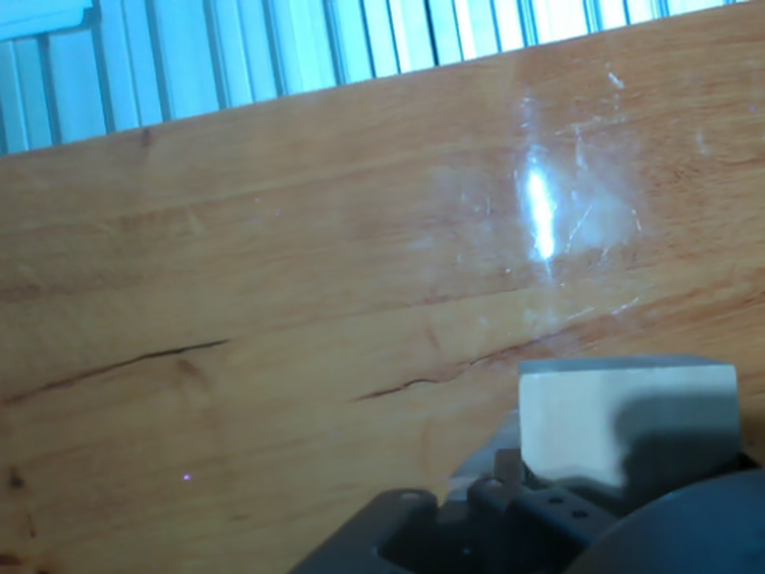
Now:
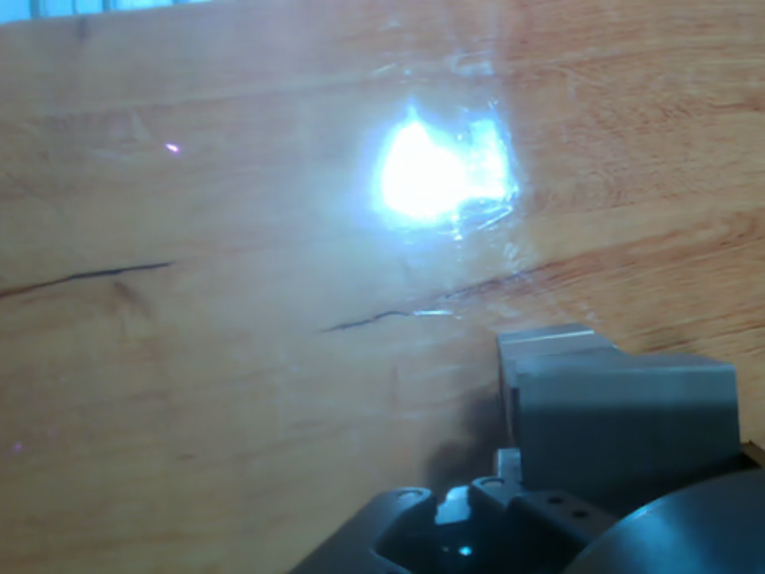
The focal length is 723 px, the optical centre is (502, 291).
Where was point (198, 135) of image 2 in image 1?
[243, 225]
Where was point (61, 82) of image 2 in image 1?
[131, 187]
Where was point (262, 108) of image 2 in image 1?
[298, 197]
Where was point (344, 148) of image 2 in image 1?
[371, 228]
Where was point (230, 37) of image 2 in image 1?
[269, 136]
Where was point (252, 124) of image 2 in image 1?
[290, 212]
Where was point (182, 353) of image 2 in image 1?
[235, 422]
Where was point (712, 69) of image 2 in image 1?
[724, 127]
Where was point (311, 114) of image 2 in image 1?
[341, 199]
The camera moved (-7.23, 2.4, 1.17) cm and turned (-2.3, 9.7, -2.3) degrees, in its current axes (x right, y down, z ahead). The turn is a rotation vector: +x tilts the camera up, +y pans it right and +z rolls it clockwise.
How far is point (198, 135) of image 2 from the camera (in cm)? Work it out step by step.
In image 1: (243, 225)
Lens distortion: small
With the camera's turn undone = (243, 225) rotated by (2.3, -9.7, 2.3) degrees = (97, 175)
Parallax in x = 97 - 198 = -101 px
Pixels from centre = 97 - 502 = -405 px
Depth = (focal length × move right - pixels from centre × move ahead) / parallax = (723 × (-7.23) - (-405) × 1.17) / (-101) = (-5227.29 - (-473.85)) / (-101) = -4753.44 / (-101) = 47.1 cm
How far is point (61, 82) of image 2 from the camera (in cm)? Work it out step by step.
In image 1: (131, 187)
Lens distortion: small
With the camera's turn undone = (131, 187) rotated by (2.3, -9.7, 2.3) degrees = (-38, 124)
Parallax in x = -38 - 61 = -99 px
Pixels from centre = -38 - 502 = -540 px
Depth = (focal length × move right - pixels from centre × move ahead) / parallax = (723 × (-7.23) - (-540) × 1.17) / (-99) = (-5227.29 - (-631.8)) / (-99) = -4595.49 / (-99) = 46.4 cm
